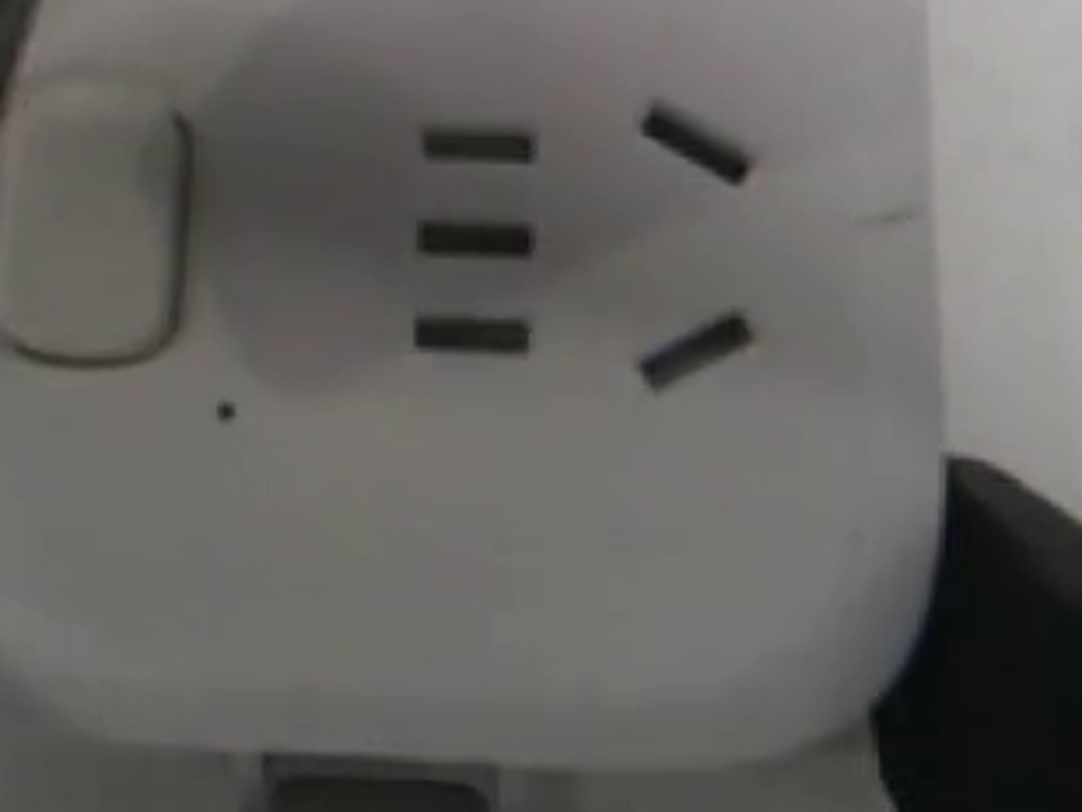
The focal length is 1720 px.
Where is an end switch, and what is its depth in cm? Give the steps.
Pixel: (89, 225)
Endpoints: (80, 364), (98, 84)
Size in the image = √((98 - 80)² + (364 - 84)²) = 281 px
Real size ≈ 1.7 cm
Depth = focal length × real size / size in the image = 1720 × 1.7 / 281 = 10.4 cm
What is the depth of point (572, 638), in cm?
9.9
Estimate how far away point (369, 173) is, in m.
0.107
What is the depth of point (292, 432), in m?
0.102
